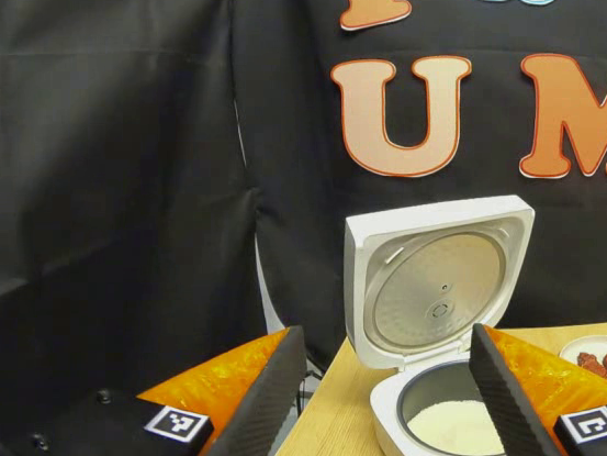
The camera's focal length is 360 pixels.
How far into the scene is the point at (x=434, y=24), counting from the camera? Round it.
0.63 meters.

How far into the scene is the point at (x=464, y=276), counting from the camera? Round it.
0.39 meters.

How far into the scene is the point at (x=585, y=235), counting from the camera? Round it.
0.62 meters.

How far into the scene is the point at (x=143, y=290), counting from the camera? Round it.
0.68 meters.

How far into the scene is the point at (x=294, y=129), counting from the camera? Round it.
0.90 meters.

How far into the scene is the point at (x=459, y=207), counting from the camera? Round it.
0.35 meters.

